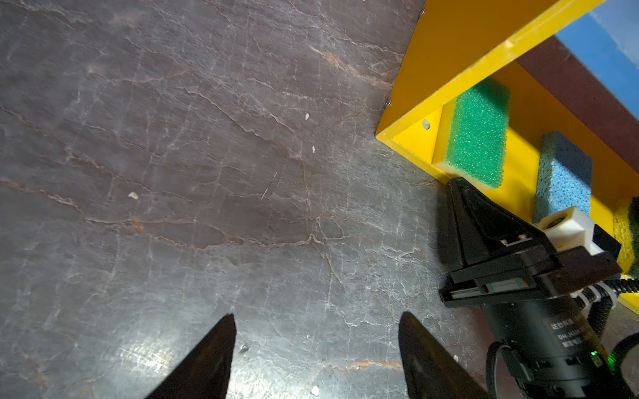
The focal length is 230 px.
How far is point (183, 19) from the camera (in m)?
0.180
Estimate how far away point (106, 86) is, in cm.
15.7
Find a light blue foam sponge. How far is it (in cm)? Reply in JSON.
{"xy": [564, 180], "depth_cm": 27.0}
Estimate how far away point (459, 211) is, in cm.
19.9
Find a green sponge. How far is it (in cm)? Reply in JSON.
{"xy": [469, 154], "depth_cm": 21.7}
